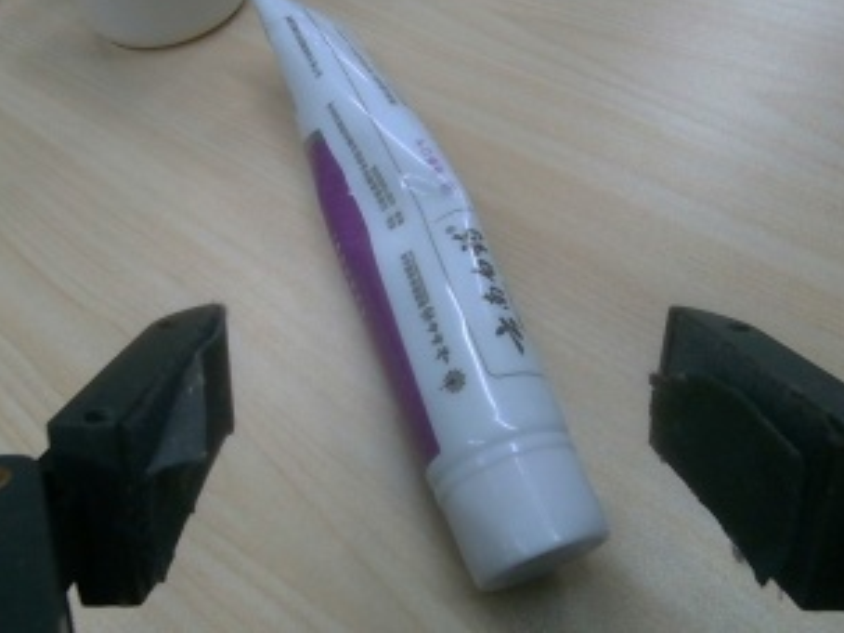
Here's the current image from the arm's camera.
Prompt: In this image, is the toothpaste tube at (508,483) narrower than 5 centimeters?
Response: yes

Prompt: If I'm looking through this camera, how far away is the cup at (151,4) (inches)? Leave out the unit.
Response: 8.8

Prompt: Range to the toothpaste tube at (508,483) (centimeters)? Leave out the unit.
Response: 11.1

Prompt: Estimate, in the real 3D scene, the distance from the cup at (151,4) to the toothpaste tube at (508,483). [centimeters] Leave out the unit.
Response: 21.3

